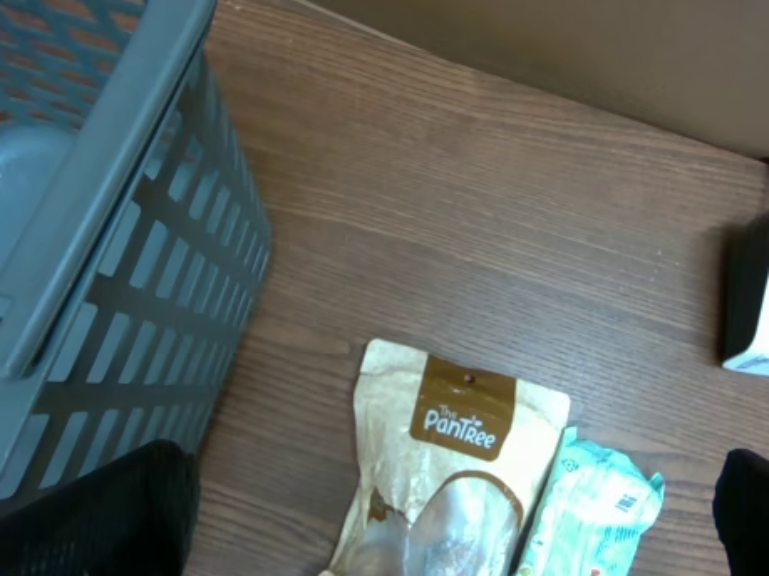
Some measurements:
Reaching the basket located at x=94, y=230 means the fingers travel 8.8 centimetres to the left, 2.4 centimetres up and 5.6 centimetres forward.
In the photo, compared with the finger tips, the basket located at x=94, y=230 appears higher.
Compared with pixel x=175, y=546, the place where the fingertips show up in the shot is higher.
